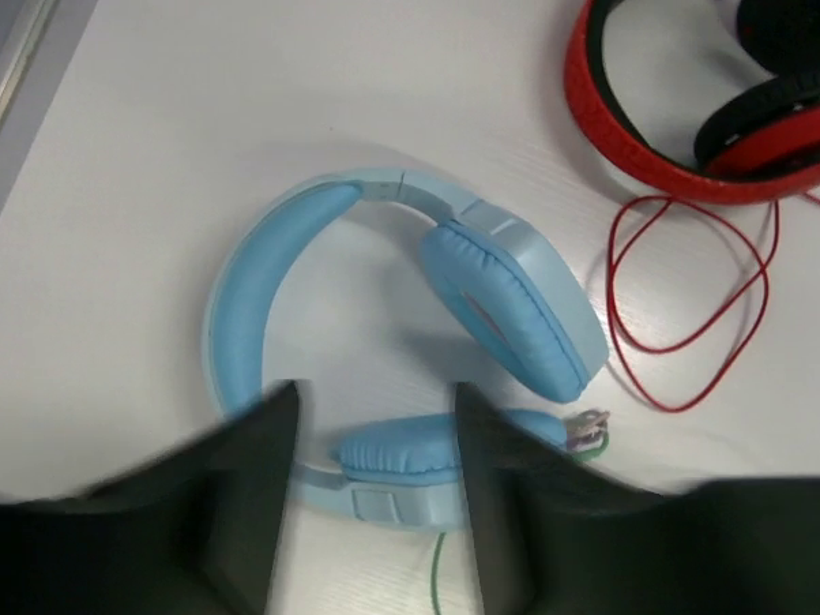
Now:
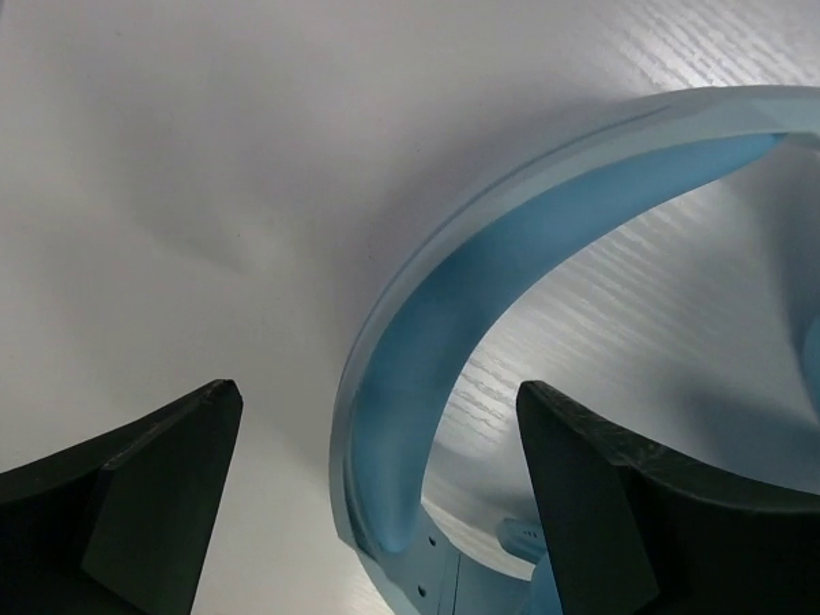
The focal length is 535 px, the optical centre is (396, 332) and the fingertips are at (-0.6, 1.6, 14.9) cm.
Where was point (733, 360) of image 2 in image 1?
[420, 314]
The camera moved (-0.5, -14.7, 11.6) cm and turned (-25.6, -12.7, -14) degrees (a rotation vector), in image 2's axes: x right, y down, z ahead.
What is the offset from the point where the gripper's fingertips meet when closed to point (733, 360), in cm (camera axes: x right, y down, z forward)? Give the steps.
In image 1: (420, 314)
Lens distortion: small
Without the rotation = (420, 314) rotated by (25.6, 12.7, 14) degrees = (591, 73)
Parallax in y = 73 - 360 = -287 px
Pixels from centre = 73 - 332 = -259 px
Depth = (focal length * move down - pixels from centre * move ahead) / parallax = (535 * (-14.7) - (-259) * 11.6) / (-287) = (-7864.5 - (-3004.4)) / (-287) = -4860.1 / (-287) = 16.9 cm
Right of the camera: about 10.8 cm
Down from the camera: about 0.9 cm
Offset = (right, down, depth) - fingertips = (10.8, 0.9, 16.9) - (-0.6, 1.6, 14.9) = (11.4, -0.7, 2.0) cm
Would closing now pinch that exact spot? no
